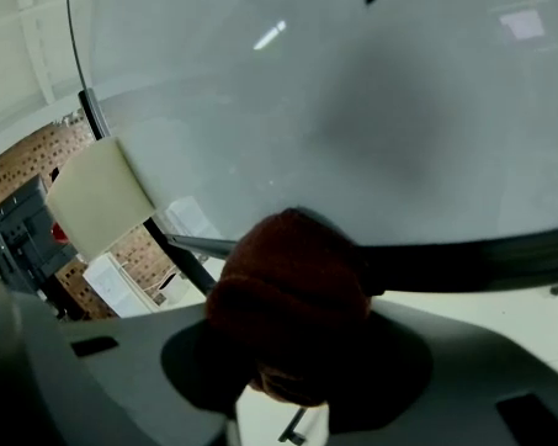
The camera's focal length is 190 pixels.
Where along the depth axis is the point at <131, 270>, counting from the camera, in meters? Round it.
1.8 m
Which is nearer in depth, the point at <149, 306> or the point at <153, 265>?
the point at <149, 306>
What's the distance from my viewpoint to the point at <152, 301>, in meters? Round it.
1.7 m
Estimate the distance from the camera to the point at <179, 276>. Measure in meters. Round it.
2.0 m
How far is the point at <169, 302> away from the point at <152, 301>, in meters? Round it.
0.3 m
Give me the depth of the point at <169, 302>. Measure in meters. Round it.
2.0 m
